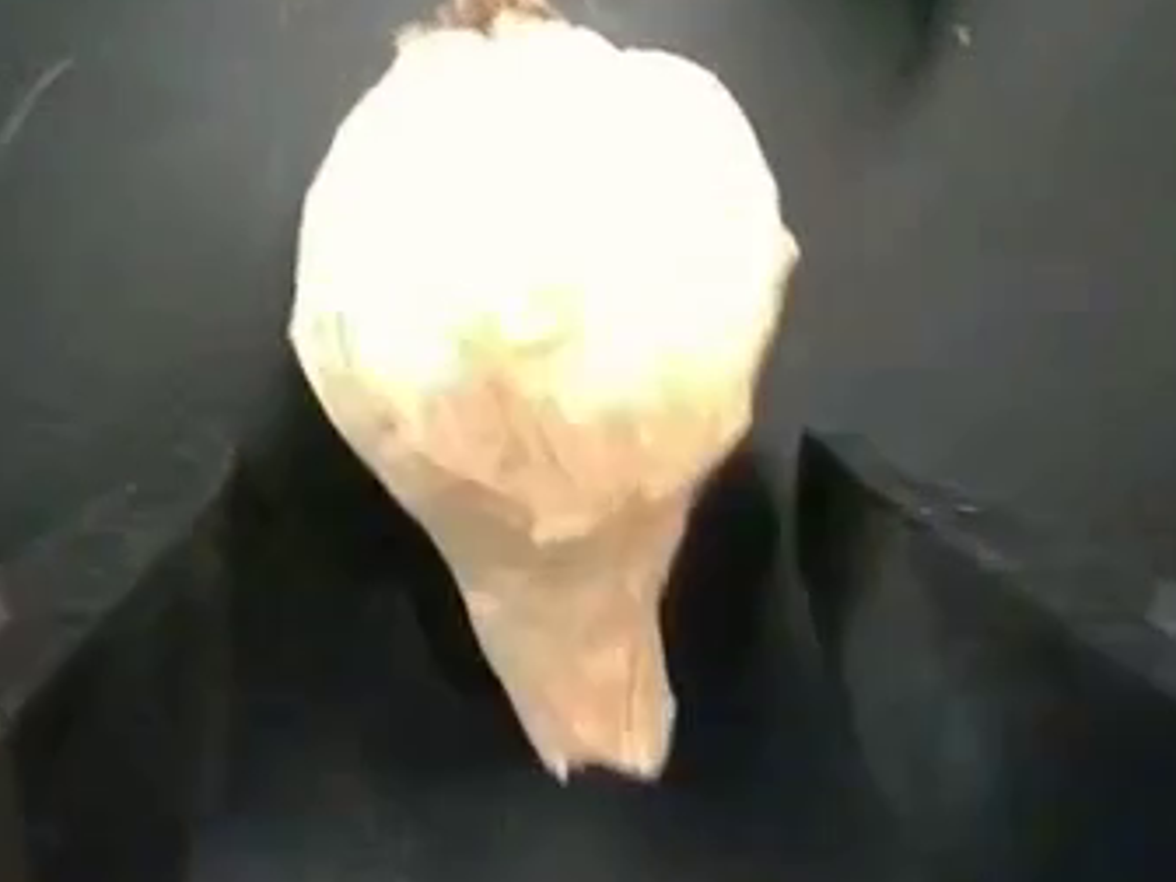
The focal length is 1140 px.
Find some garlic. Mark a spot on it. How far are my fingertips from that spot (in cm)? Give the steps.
Where the fingertips would meet: pixel (531, 479), depth ≈ 11.0 cm
Garlic: pixel (544, 239), depth ≈ 7.1 cm
Forward = object depth - fingertip depth = 7.1 - 11.0 = -3.9 cm
Right of the fingertips ≈ -0.3 cm
Down from the fingertips ≈ -2.2 cm
Distance = sqrt(forward^2 + right^2 + down^2) = sqrt((-3.9)^2 + (-0.3)^2 + (-2.2)^2) = 4.5 cm
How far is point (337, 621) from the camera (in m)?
0.10
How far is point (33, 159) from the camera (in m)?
0.11
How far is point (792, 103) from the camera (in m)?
0.12
